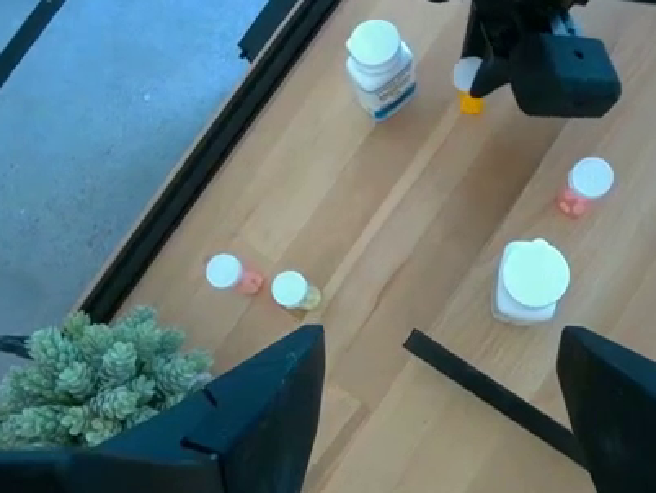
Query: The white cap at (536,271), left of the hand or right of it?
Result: Right
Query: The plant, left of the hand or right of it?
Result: Left
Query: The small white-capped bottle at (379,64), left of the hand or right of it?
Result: Left
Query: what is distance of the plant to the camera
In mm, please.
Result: 334 millimetres
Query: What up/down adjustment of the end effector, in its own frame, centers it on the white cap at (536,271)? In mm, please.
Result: Down: 55 millimetres
